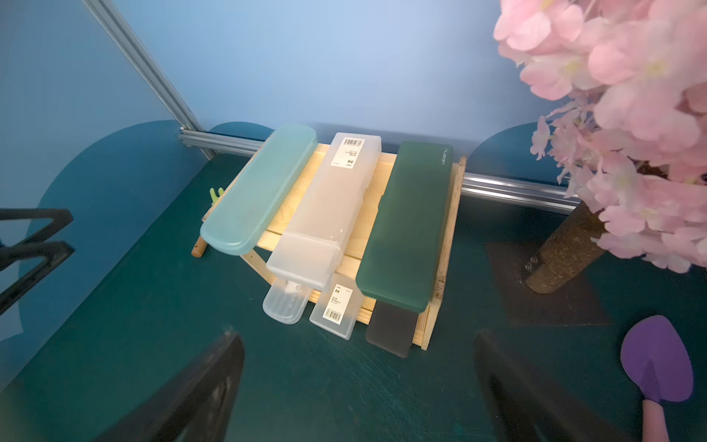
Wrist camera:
Question: In which direction and by how much should the end effector translate sideways to align with the dark green case at <396, 275> in meters?
Answer: right 0.041

Question: how much to nudge the hand left or right for the frosted labelled case at <305, 258>
Use meters.
Answer: left 0.053

Question: how much further does the gripper need to advance to be level with the dark green case at <396, 275>
Use meters.
Answer: 0.129

Question: I need the approach-axis distance from the fingertips to the frosted labelled case at <305, 258>. Use meters.
Answer: 0.154

